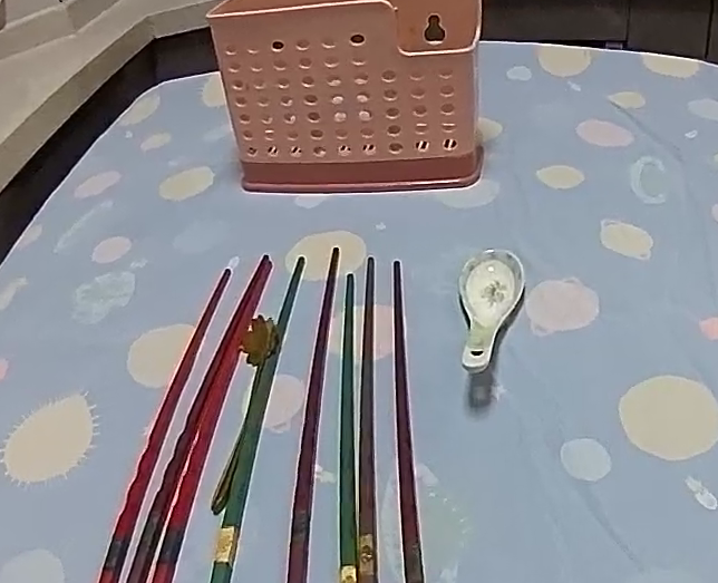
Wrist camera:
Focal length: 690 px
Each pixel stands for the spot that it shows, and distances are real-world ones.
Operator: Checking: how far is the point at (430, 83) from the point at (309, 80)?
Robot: The point at (430, 83) and the point at (309, 80) are 8.5 cm apart.
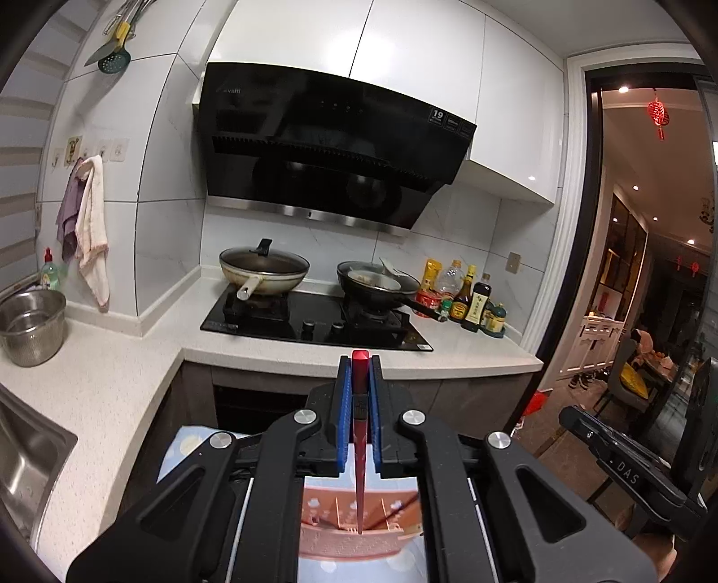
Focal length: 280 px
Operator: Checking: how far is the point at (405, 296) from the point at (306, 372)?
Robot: The point at (405, 296) and the point at (306, 372) are 41.4 cm apart.
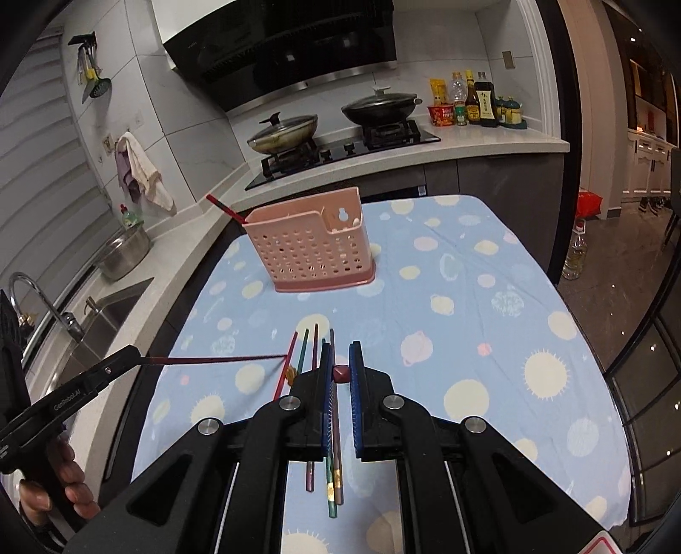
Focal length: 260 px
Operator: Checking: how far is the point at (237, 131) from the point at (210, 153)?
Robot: The point at (237, 131) and the point at (210, 153) are 33.8 cm apart.
